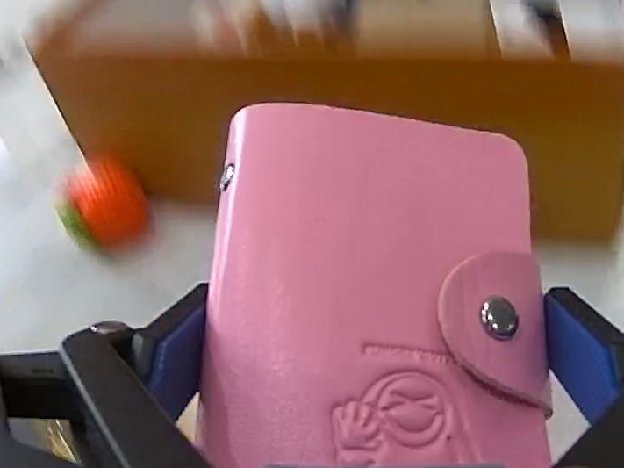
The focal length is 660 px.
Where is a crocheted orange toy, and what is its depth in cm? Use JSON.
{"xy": [106, 212], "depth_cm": 33.3}
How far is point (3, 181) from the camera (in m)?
0.418
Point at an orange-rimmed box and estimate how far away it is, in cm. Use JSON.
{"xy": [135, 85], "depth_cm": 30.5}
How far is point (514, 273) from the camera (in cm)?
12.5
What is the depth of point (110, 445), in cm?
6.2
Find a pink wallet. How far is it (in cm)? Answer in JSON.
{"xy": [375, 303], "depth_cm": 11.6}
